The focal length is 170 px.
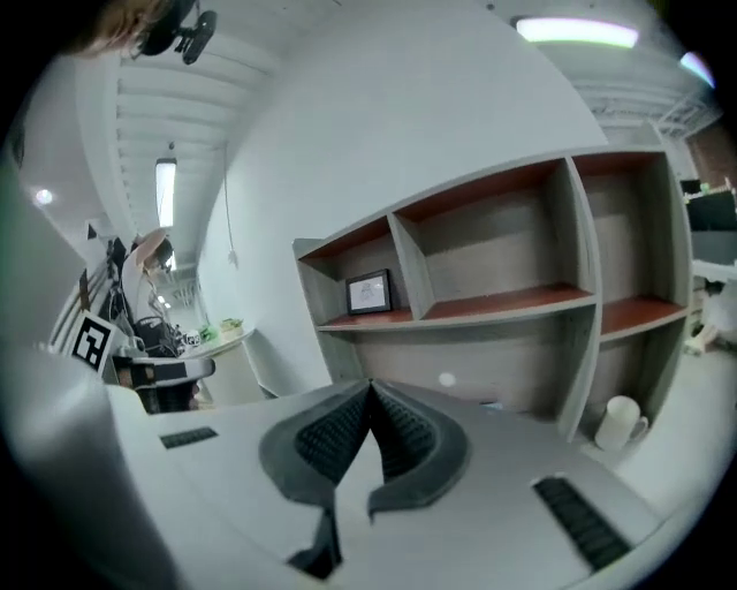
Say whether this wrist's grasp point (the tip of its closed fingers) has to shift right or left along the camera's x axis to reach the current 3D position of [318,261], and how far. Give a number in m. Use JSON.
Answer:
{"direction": "left", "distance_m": 0.157}

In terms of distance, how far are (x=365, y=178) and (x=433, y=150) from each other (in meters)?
0.209

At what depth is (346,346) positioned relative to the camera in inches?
22.50

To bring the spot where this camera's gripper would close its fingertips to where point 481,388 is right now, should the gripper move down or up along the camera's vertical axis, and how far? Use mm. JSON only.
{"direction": "down", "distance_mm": 201}

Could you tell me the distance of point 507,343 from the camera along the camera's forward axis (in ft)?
1.095

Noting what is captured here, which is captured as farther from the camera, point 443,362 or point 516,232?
point 443,362

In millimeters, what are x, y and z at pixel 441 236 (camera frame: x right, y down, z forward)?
(165, -134, 375)

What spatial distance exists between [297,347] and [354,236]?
70.0 cm

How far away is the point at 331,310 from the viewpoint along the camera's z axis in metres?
0.547

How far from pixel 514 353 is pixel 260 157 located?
1417mm

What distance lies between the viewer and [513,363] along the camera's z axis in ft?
1.091

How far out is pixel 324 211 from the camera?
0.575m

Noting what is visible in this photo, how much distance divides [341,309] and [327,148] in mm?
593

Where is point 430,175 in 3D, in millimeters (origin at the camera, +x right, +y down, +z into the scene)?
(149, -296, 371)

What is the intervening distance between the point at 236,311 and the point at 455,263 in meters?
1.717

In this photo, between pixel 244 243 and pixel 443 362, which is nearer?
pixel 443 362

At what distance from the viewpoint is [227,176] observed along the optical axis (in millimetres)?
1062

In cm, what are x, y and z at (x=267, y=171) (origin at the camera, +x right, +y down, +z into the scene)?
(-54.6, -65.7, 73.1)

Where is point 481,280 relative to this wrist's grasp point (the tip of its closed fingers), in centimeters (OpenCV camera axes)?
(25.6, -8.4, 24.2)

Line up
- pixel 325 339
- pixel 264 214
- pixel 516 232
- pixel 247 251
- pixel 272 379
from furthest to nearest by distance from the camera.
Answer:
pixel 272 379, pixel 247 251, pixel 264 214, pixel 325 339, pixel 516 232

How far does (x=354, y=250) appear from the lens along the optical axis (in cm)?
51.8

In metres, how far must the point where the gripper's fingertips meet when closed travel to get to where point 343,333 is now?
0.477

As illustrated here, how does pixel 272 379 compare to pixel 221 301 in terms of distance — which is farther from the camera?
pixel 221 301

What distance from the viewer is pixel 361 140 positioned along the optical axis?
445 millimetres

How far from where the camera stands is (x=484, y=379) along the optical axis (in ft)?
1.249

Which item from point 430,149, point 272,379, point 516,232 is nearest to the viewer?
point 516,232

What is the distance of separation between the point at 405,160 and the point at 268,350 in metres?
1.312
